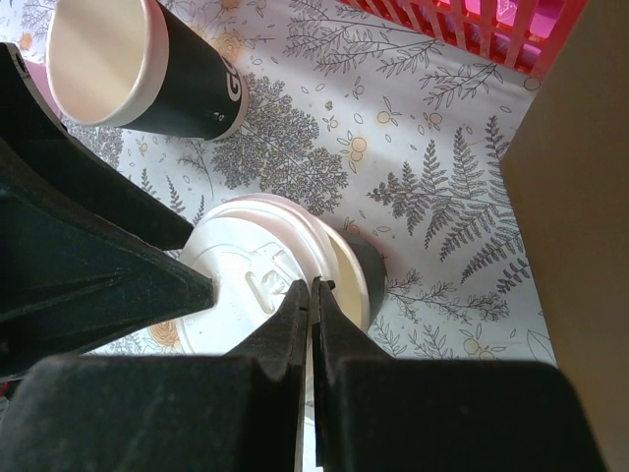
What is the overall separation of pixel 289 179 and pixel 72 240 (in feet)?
0.58

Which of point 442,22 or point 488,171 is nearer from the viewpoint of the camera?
point 442,22

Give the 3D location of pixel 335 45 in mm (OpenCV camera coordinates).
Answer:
(15, -137, 270)

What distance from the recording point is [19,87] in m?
0.16

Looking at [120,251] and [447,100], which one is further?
[447,100]

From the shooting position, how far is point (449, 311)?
0.796 feet

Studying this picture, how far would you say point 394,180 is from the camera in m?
0.26

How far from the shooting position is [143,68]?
0.648 ft

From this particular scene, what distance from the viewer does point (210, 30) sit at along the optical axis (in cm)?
31.5

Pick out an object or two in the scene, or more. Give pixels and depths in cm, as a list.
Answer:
- lid (251, 280): 16.2 cm
- lidless cup (109, 59): 25.7 cm

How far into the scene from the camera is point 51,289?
0.13 m

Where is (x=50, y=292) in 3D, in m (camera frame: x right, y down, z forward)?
(-0.091, 0.018, 0.131)

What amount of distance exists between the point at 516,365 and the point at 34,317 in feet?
0.51

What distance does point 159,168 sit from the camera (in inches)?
13.41

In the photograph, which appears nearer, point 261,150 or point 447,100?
point 447,100

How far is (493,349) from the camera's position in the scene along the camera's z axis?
0.762 ft

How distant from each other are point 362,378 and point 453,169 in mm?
229

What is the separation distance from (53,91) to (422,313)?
263mm
